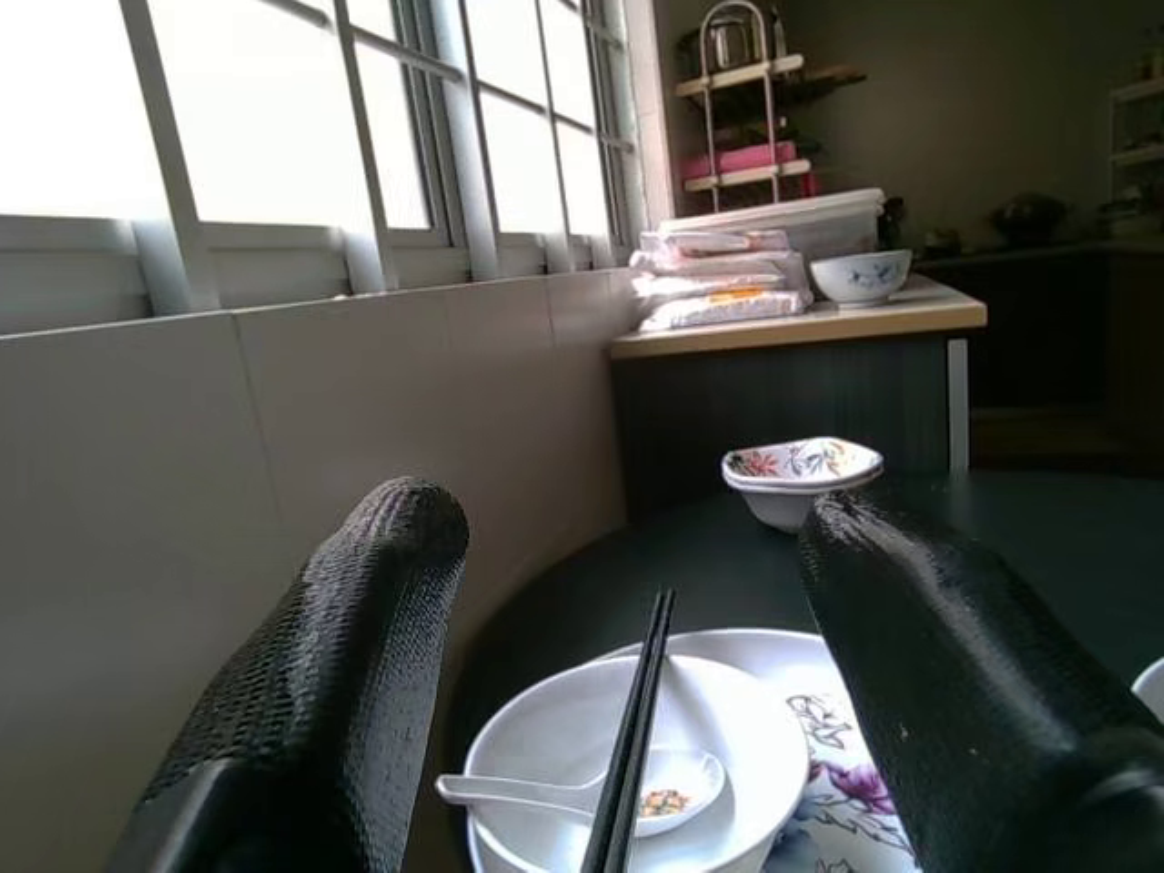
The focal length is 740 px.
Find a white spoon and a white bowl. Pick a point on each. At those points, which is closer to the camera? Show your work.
White spoon: pixel (688, 772), depth ≈ 31.2 cm
White bowl: pixel (859, 280), depth ≈ 84.8 cm
Compare the depths: 31.2 < 84.8
Closer: white spoon
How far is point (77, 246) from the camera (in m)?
0.366
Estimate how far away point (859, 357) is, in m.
0.815
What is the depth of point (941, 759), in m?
0.069
